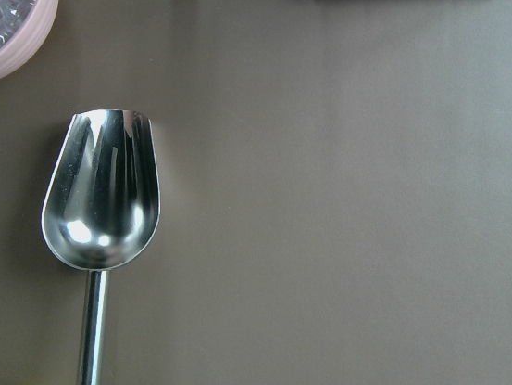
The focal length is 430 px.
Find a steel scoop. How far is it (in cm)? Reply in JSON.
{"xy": [100, 204], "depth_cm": 38.0}
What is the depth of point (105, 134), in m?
0.394
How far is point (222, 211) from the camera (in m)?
0.406
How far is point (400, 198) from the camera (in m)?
0.415
